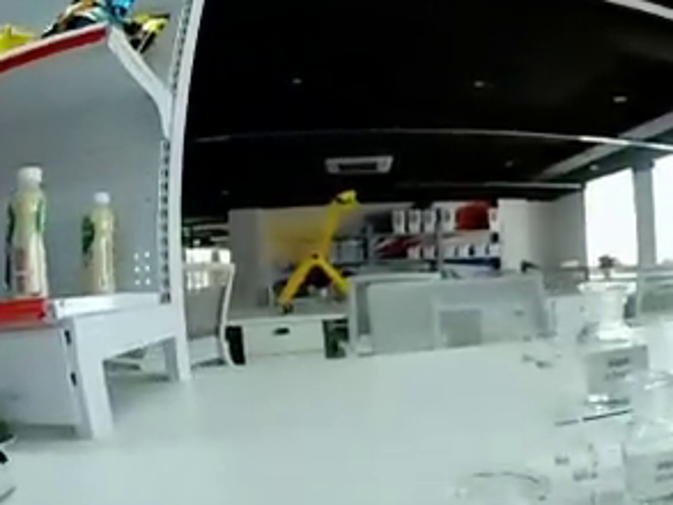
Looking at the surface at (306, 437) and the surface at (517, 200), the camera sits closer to the surface at (306, 437).
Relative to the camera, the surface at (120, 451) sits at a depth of 19.3 inches.
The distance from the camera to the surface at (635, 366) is 11.0 inches.
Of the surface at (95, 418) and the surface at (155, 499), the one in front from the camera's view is the surface at (155, 499).
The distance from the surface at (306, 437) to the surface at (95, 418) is 11.3 inches.
